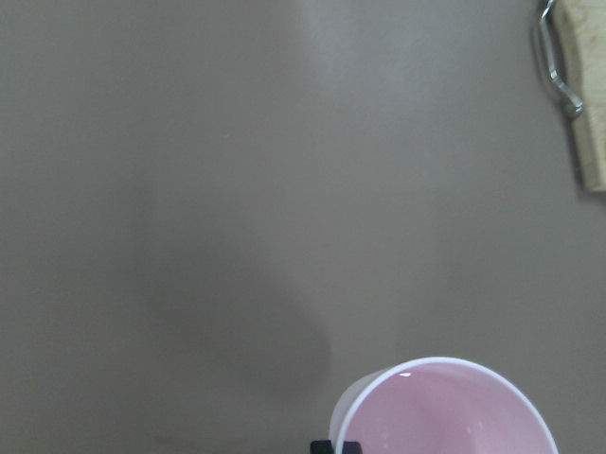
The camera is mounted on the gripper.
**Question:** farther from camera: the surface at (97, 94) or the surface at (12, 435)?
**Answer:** The surface at (97, 94).

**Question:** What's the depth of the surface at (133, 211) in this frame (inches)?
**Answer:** 11.2 inches.

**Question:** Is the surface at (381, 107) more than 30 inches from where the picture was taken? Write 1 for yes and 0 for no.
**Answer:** 0

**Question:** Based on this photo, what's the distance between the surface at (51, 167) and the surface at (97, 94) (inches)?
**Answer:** 2.3 inches.

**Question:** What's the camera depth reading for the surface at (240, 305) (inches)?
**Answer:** 11.1 inches.

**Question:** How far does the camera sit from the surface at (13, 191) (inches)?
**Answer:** 10.8 inches.

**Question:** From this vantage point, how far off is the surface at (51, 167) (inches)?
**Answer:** 11.1 inches.

